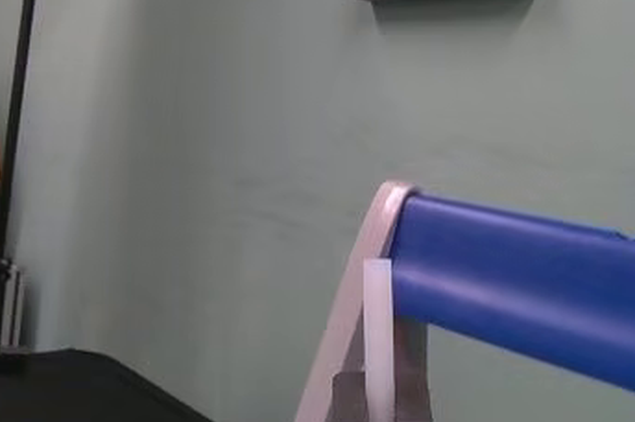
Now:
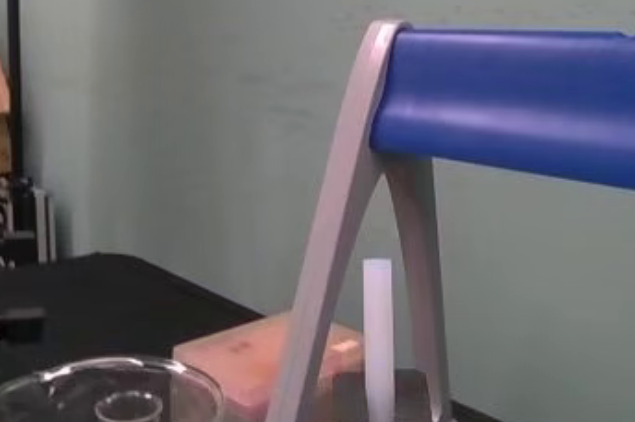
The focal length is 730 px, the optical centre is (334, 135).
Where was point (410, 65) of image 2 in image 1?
[419, 233]
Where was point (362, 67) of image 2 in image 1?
[372, 224]
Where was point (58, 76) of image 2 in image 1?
[47, 152]
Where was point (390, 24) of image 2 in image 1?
[400, 188]
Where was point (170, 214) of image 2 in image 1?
[145, 307]
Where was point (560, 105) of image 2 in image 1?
[560, 296]
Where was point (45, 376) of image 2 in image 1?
out of view
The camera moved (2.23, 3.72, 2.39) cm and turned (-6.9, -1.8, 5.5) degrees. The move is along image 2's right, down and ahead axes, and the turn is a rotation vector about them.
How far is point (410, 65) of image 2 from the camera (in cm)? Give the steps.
In image 1: (419, 233)
Lens distortion: small
With the camera's turn undone = (419, 233) rotated by (6.9, 1.8, -5.5) degrees = (446, 135)
Shift in y = 135 − 65 = 70 px
Pixels from centre = 135 − 135 = 0 px
Depth = (focal length × move down − pixels from centre × move ahead) ÷ shift = (730 × 3.72 − 0 × 2.39) ÷ 70 = (2715.6 − 0) ÷ 70 = 2715.6 ÷ 70 = 38.8 cm
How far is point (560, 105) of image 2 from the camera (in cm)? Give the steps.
In image 1: (560, 296)
Lens distortion: small
With the camera's turn undone = (560, 296) rotated by (6.9, 1.8, -5.5) degrees = (591, 184)
Shift in y = 184 − 105 = 79 px
Pixels from centre = 184 − 135 = 49 px
Depth = (focal length × move down − pixels from centre × move ahead) ÷ shift = (730 × 3.72 − 49 × 2.39) ÷ 79 = (2715.6 − 117.11) ÷ 79 = 2598.49 ÷ 79 = 32.9 cm
